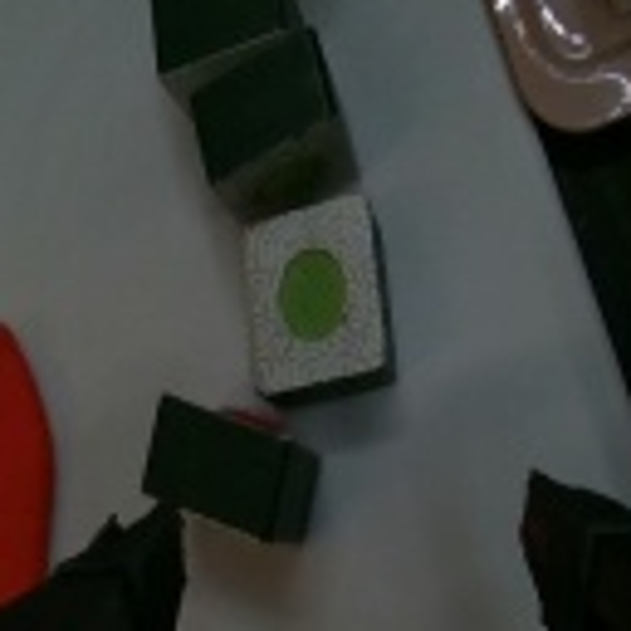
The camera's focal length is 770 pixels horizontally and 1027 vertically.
- For this image, determine the depth of the surface at column 516, row 75.
(a) 22.7 cm
(b) 48.7 cm
- a
- For this image, determine the depth of the surface at column 574, row 525.
(a) 53.7 cm
(b) 12.1 cm
(c) 25.6 cm
- b
- For this image, determine the depth of the surface at column 555, row 212.
(a) 15.4 cm
(b) 10.6 cm
(c) 22.3 cm
(d) 7.3 cm
- c
